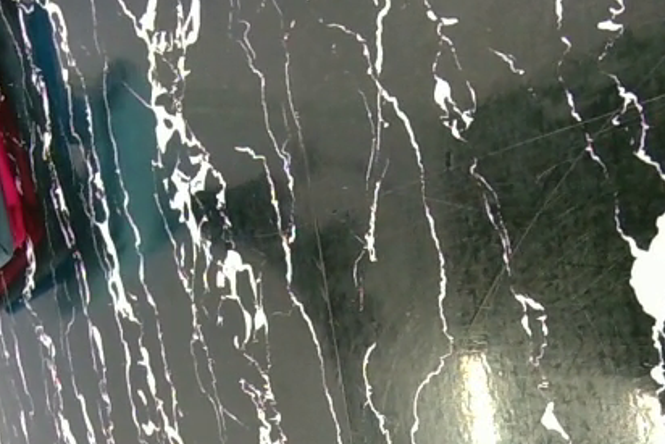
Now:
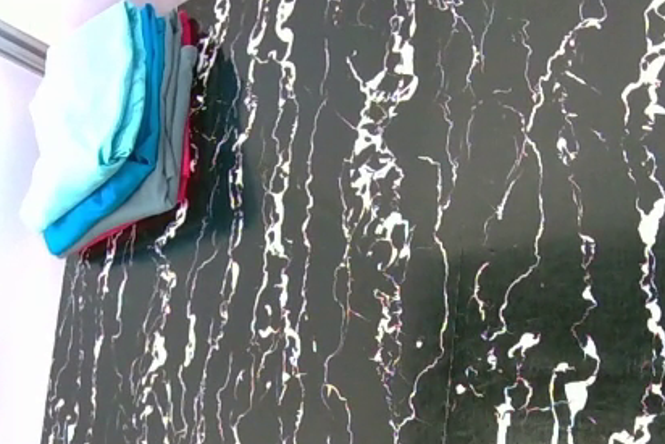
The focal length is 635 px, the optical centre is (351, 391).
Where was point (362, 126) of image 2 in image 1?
[156, 101]
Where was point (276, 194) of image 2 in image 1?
[101, 225]
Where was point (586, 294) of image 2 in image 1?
[549, 420]
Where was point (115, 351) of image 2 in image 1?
[37, 431]
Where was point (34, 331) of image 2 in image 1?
out of view
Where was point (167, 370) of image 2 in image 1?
out of view
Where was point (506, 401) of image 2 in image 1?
out of view
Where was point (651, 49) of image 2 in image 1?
out of view
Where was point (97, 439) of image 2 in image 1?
out of view
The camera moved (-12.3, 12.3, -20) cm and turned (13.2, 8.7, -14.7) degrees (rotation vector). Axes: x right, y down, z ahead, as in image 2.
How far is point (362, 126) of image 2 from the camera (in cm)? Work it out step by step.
Match in image 1: (156, 101)
Lens distortion: small
Corrected for the turn = (156, 101) rotated by (-13.2, -8.7, 14.7) degrees = (128, 203)
Parallax in x = 128 − 362 = -234 px
Pixels from centre = 128 − 351 = -223 px
Depth = (focal length × move right − pixels from centre × move ahead) ÷ parallax = (635 × (-12.3) − (-223) × (-20)) ÷ (-234) = (-7810.5 − 4460) ÷ (-234) = -12270.5 ÷ (-234) = 52.4 cm
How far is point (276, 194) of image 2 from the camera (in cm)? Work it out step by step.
Match in image 1: (101, 225)
Lens distortion: small
Corrected for the turn = (101, 225) rotated by (-13.2, -8.7, 14.7) degrees = (31, 296)
Parallax in x = 31 − 276 = -245 px
Pixels from centre = 31 − 351 = -320 px
Depth = (focal length × move right − pixels from centre × move ahead) ÷ parallax = (635 × (-12.3) − (-320) × (-20)) ÷ (-245) = (-7810.5 − 6400) ÷ (-245) = -14210.5 ÷ (-245) = 58.0 cm
